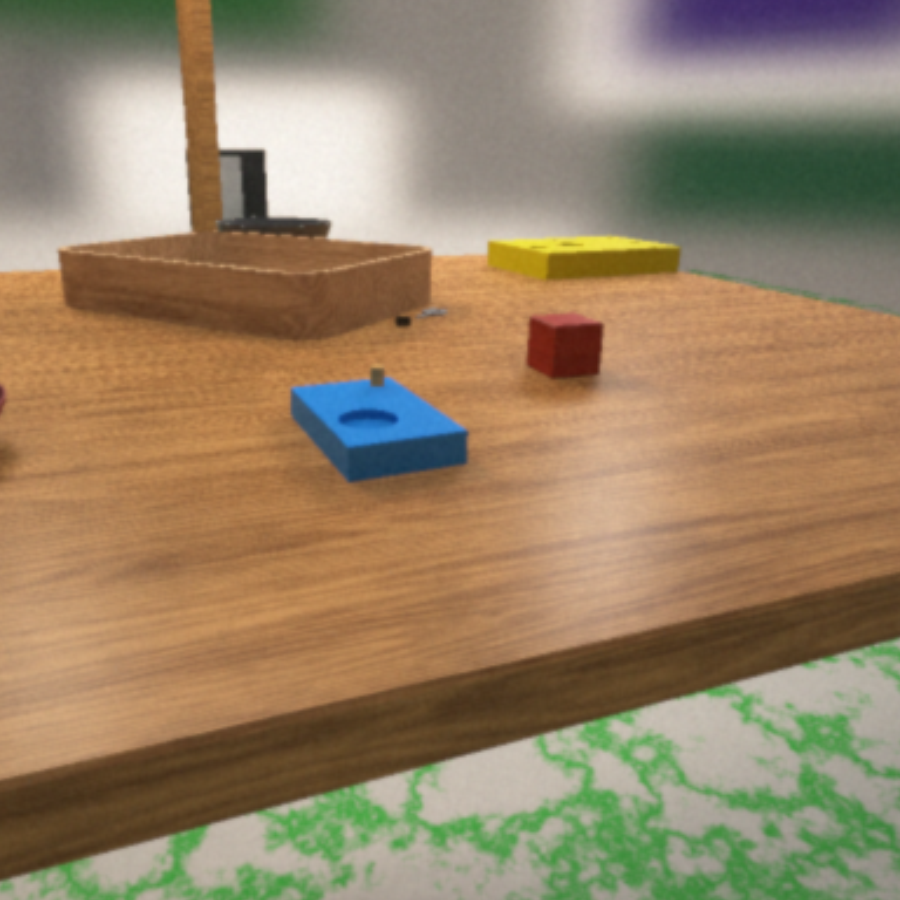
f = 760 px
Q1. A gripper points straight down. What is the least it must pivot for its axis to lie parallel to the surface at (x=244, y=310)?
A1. 0 degrees

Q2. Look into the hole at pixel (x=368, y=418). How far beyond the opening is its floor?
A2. 0.005 m

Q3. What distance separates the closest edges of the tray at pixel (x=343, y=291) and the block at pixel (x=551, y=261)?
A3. 0.199 m

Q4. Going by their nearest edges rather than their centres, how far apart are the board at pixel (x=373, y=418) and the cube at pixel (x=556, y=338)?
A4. 0.121 m

